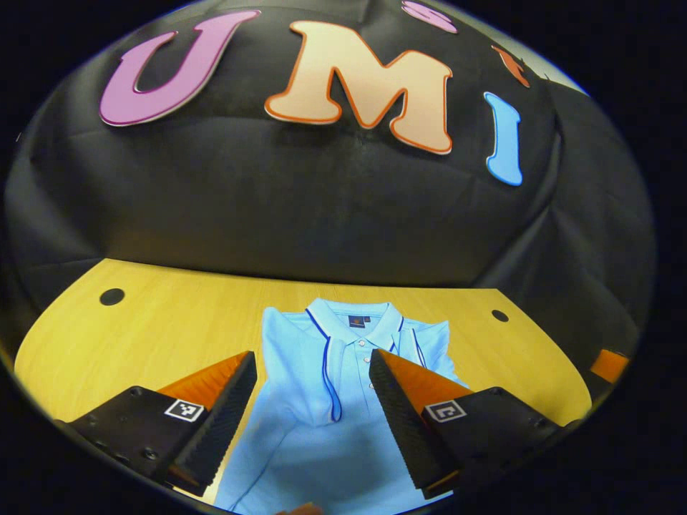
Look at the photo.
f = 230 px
Input: Estimate the camera's range to the spot at (186, 180). I need it in mm. Just the number.
Output: 276
Input: How far from the camera would you say the spot at (499, 189) is in mm? Just the number.
Output: 414
Input: Which one is closer up, the spot at (340, 321) or the spot at (230, 352)?
Output: spot at (230, 352)
Input: Can you tell how far the spot at (469, 166) is from the camera in mm? Just the number.
Output: 370
Input: Tell me the distance between the camera and the spot at (346, 305). I need it in mm. Just the number.
Output: 370
Input: depth of the spot at (158, 121)
I need it in mm. Just the number.
Output: 202
Input: Tell me how far it is between the spot at (469, 166) and the spot at (340, 321). I need it in mm. Just the number.
Output: 404
